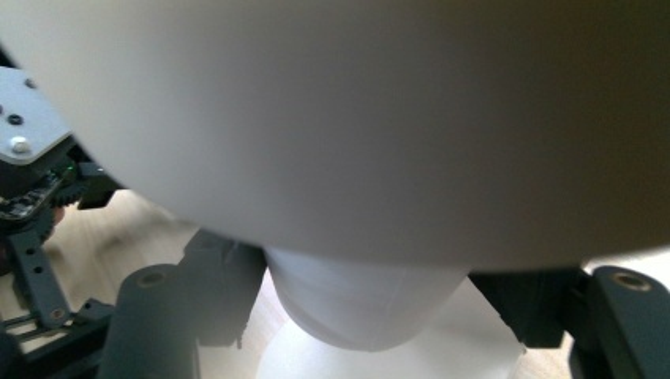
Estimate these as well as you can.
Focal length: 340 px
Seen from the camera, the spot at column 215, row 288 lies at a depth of 7.0 cm.
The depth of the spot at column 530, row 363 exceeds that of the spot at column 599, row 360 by 11.1 cm.
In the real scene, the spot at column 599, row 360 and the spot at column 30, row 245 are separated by 21.9 cm, point to point.
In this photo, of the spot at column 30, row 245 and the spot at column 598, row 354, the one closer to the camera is the spot at column 598, row 354.
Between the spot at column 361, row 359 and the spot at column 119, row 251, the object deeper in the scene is the spot at column 119, row 251.
